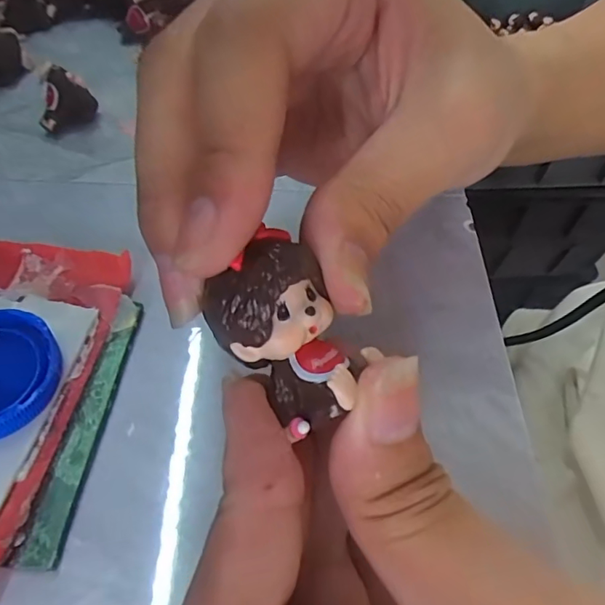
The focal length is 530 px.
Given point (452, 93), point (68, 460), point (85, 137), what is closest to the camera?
point (452, 93)

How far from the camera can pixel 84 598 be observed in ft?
0.404

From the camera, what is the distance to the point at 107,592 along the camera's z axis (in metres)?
0.124

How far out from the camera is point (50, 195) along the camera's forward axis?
0.641 ft

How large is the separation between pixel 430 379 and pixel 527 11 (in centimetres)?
110.1

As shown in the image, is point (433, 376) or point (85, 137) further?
point (85, 137)

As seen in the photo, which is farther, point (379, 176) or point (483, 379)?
point (483, 379)

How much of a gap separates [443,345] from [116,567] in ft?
0.360

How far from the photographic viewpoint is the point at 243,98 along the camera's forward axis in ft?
0.292

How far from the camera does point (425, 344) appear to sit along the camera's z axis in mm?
165

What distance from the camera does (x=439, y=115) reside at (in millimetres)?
112

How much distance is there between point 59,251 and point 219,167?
0.103 meters

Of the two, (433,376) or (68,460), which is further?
(433,376)

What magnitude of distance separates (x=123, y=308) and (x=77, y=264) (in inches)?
0.90

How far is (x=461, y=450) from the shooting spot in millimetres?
149

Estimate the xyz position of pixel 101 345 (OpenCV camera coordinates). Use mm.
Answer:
(-60, 13, 157)

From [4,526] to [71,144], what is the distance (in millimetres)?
147

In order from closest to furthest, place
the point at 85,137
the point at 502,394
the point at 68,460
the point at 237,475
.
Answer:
the point at 237,475
the point at 68,460
the point at 502,394
the point at 85,137

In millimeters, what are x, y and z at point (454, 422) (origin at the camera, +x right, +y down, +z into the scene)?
(45, 35, 154)

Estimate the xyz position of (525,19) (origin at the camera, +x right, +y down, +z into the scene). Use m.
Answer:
(0.433, -0.549, 1.021)

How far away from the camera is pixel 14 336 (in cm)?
14.9

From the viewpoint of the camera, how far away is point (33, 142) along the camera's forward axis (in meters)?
0.212

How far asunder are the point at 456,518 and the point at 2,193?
0.191m
